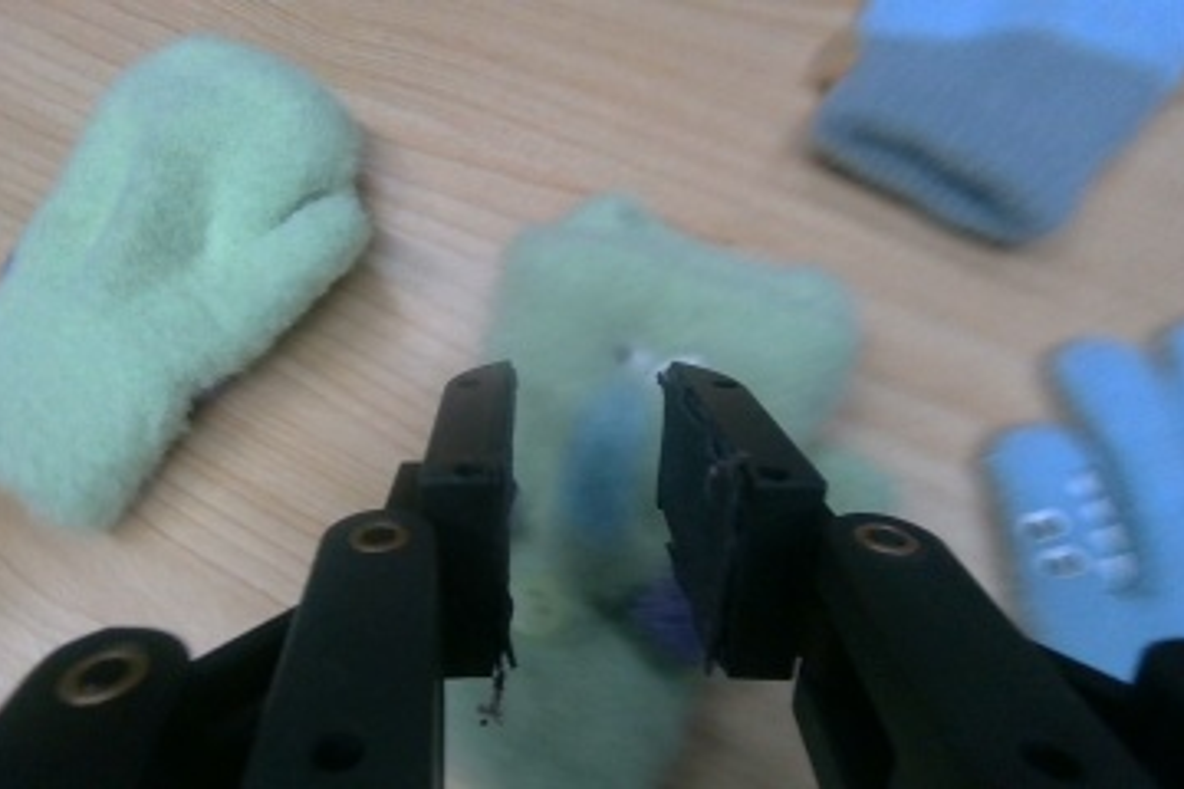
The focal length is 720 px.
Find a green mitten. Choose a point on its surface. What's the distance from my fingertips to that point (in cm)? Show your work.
Where the fingertips would meet: pixel (575, 435), depth ≈ 11.2 cm
Green mitten: pixel (198, 228), depth ≈ 15.1 cm
Forward = object depth - fingertip depth = 15.1 - 11.2 = 3.9 cm
Right of the fingertips ≈ -7.6 cm
Down from the fingertips ≈ -4.2 cm
Distance = sqrt(forward^2 + right^2 + down^2) = sqrt(3.9^2 + (-7.6)^2 + (-4.2)^2) = 9.5 cm
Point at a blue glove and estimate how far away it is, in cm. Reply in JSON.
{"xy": [1106, 484], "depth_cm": 13.3}
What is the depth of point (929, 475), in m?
0.142
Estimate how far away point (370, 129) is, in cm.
19.0
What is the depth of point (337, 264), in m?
0.151
